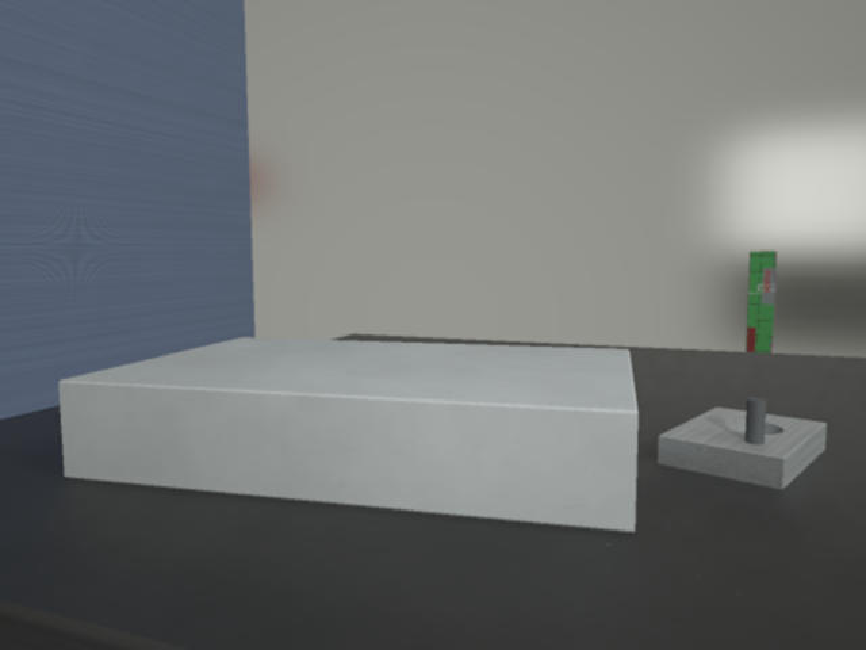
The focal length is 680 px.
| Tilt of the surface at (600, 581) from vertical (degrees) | 90 deg |
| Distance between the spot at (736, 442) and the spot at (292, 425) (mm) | 177 millimeters |
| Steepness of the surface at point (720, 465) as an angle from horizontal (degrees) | 90 deg |
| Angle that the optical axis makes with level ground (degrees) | 6 deg |
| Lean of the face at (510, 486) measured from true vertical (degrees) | 0 deg |
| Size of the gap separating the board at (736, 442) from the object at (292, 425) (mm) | 12 millimeters |
